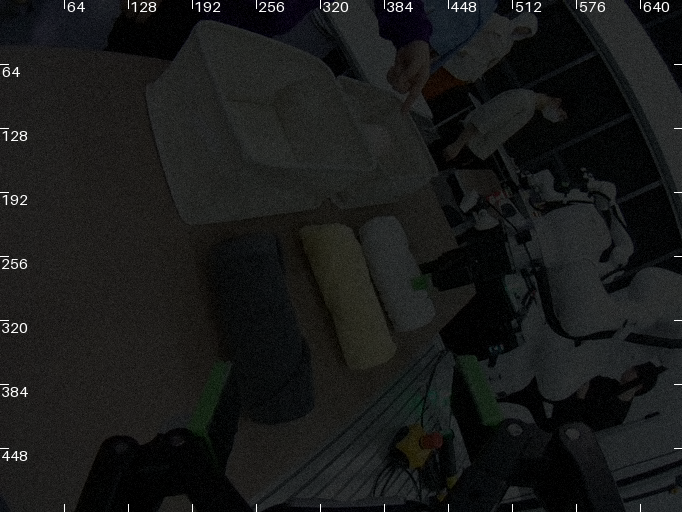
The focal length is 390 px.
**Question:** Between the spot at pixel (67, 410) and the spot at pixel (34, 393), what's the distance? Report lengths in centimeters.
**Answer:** 3.4 cm or so.

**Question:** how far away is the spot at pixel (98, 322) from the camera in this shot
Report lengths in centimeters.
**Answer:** Approximately 31.4 cm.

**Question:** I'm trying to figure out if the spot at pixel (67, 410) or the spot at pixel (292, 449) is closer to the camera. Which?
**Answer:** Should be the spot at pixel (67, 410).

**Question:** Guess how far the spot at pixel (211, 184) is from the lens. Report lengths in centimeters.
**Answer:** Estimated at 40.8 cm.

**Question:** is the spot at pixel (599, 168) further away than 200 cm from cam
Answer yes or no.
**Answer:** yes

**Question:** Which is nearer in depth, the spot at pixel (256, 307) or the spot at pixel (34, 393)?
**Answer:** Looks like the spot at pixel (34, 393).

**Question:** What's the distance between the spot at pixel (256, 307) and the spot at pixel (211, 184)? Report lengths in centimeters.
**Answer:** Around 14.6 cm, point to point.

